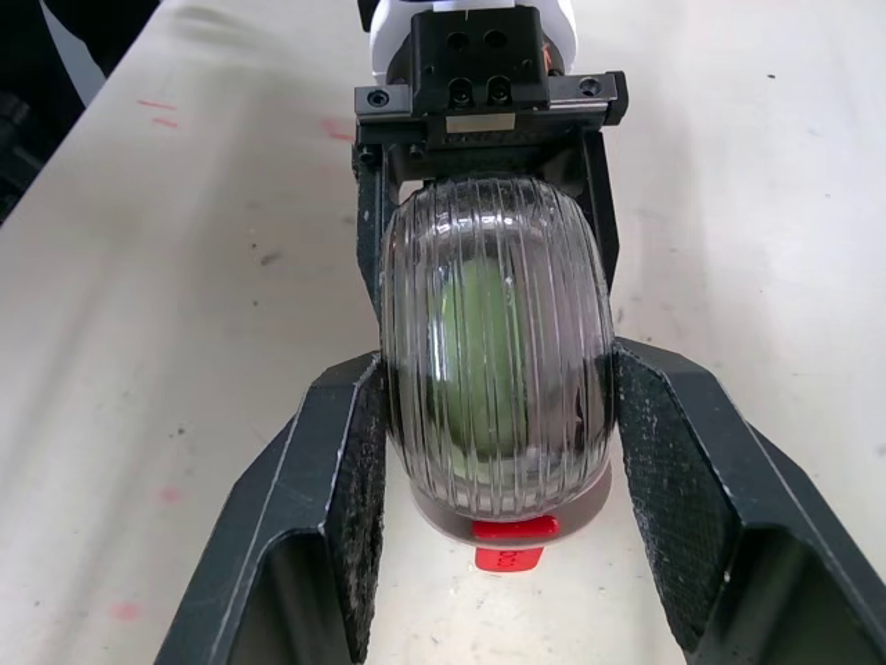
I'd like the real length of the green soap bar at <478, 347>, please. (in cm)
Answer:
Best guess, 3.2 centimetres.
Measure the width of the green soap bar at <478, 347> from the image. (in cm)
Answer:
About 1.3 centimetres, judging by the image.
